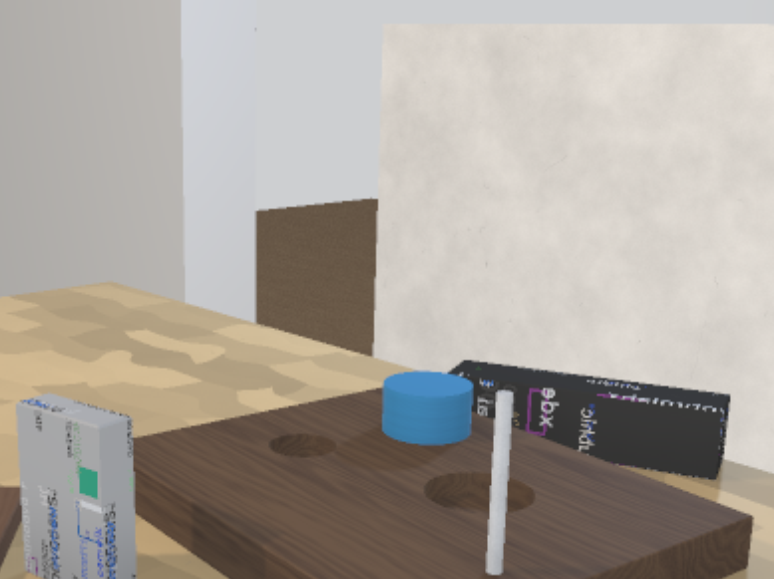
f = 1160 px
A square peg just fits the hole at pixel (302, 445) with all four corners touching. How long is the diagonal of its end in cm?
3.1
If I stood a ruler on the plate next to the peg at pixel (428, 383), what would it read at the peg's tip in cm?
2.3
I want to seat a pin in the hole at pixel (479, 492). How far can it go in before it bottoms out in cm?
1.0
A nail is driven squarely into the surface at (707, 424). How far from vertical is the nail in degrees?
90
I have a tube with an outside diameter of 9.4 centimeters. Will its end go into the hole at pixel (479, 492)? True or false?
false
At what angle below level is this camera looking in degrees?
12
